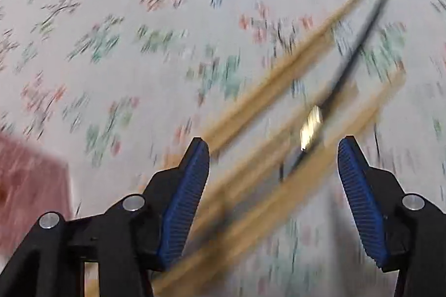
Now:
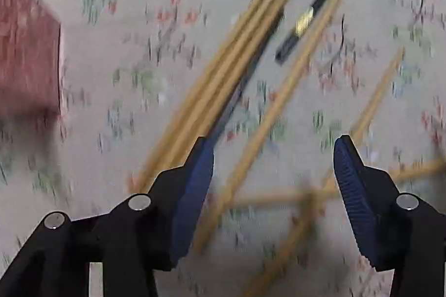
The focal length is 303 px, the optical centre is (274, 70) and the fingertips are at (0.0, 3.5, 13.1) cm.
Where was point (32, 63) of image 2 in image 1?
[40, 207]
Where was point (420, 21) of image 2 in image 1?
out of view
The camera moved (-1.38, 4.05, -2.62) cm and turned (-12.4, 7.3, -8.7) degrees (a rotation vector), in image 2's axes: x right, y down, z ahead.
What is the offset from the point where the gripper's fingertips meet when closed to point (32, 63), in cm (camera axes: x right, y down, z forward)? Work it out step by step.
Same point in image 1: (40, 207)
Lens distortion: too large to triangulate
Estimated depth: about 14.0 cm
Right of the camera: about -14.6 cm
Down from the camera: about -0.5 cm
Offset = (right, down, depth) - fingertips = (-14.6, -0.5, 14.0) - (0.0, 3.5, 13.1) = (-14.6, -4.0, 0.9) cm
Would closing now pinch that exact spot? no
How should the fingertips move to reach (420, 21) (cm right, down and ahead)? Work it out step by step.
Same point in image 1: out of view, so can't triangulate
Estimated depth: about 22.2 cm
Right of the camera: about 11.9 cm
Down from the camera: about -4.0 cm
Offset = (right, down, depth) - fingertips = (11.9, -4.0, 22.2) - (0.0, 3.5, 13.1) = (11.9, -7.5, 9.1) cm
Would closing now pinch that exact spot? no
